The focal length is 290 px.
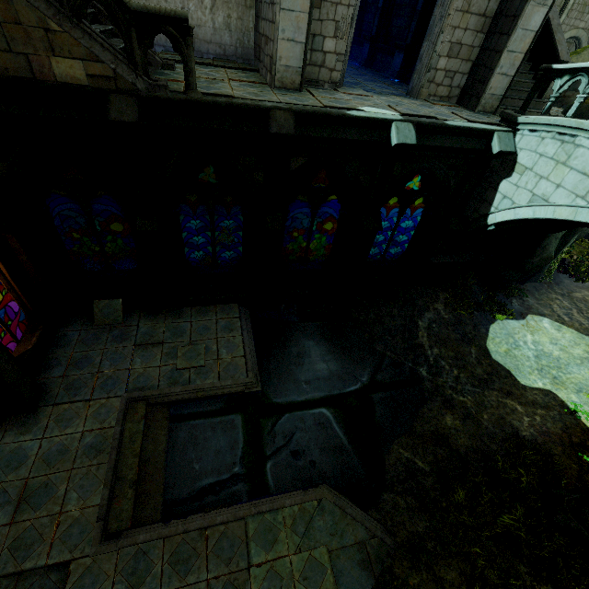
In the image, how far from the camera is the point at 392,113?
25.0 ft

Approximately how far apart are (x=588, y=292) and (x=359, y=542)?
15767 mm

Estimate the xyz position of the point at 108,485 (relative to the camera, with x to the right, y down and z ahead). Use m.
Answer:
(-3.97, 4.07, 6.27)

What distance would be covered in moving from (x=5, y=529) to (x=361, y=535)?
6987mm

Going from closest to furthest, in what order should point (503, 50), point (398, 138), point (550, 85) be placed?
point (398, 138), point (503, 50), point (550, 85)

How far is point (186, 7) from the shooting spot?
9.08 m

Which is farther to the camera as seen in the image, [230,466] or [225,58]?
[225,58]

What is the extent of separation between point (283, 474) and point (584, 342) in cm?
1205

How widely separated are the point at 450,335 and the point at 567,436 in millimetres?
3993

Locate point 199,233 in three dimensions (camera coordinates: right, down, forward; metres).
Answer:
(-6.96, -4.47, 21.52)

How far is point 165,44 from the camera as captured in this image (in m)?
9.48

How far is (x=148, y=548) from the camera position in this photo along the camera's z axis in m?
5.69

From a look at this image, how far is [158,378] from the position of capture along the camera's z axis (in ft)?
26.9

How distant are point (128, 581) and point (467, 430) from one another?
28.3 feet

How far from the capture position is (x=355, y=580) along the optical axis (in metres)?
5.73

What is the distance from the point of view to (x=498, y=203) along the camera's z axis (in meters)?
9.05

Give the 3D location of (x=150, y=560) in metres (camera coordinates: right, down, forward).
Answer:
(-2.73, 5.05, 5.58)

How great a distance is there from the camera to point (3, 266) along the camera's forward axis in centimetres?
718

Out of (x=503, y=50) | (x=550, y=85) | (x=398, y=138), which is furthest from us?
(x=550, y=85)

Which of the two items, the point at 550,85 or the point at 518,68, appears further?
the point at 550,85

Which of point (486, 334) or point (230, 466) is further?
point (486, 334)

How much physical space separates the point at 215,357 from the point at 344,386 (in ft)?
13.3

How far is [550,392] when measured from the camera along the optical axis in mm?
9445
